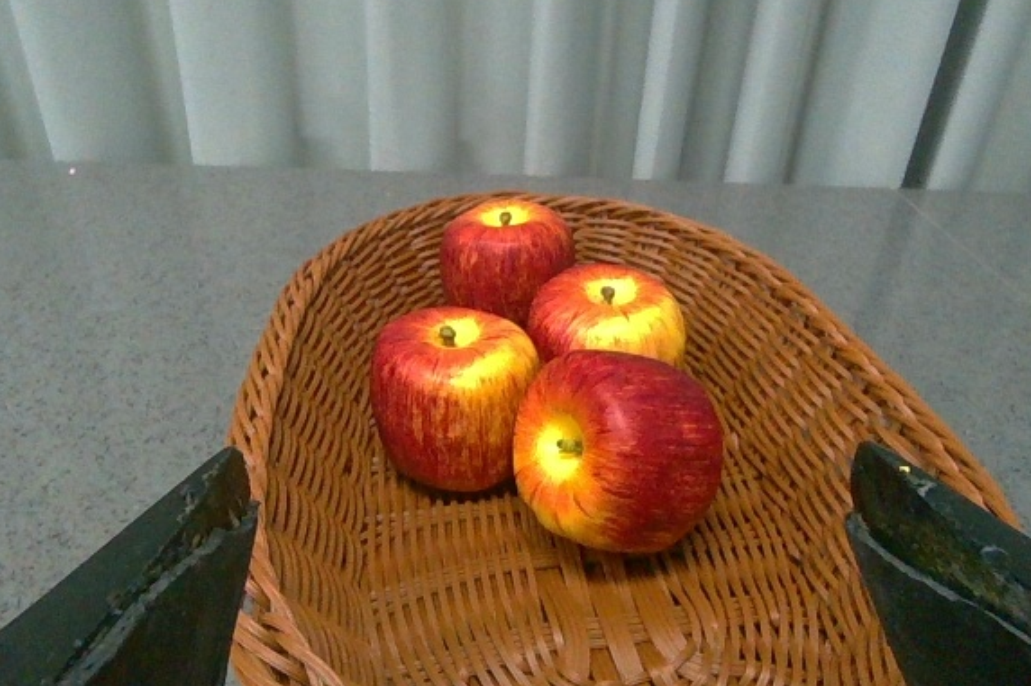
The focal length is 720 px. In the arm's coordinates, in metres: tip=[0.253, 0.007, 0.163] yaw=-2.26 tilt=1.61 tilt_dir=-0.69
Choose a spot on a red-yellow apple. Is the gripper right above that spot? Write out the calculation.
Red-yellow apple: at (619, 445)
Where the gripper would land: below the picture
Gap right in the picture ≈ 0.038 m
Gap up in the picture ≈ 0.096 m
Picture right, in the arm's axes = (cos(yaw), sin(yaw)) = (cos(-2.26), sin(-2.26)) = (-0.636, -0.772)
Picture up, in the arm's axes = (-sin(yaw), cos(yaw)) = (0.772, -0.636)
Move = gap right · picture right + gap up · picture up = 0.038 · (-0.636, -0.772) + 0.096 · (0.772, -0.636) = (0.050, -0.090) m
New position = tip + move = (0.253, 0.007) + (0.050, -0.090) = (0.303, -0.083) m
Distance to move = √(0.050² + (-0.090)²) = 0.103 m
Lined up (within 0.02 m)? 0.103 ≥ 0.02, so no
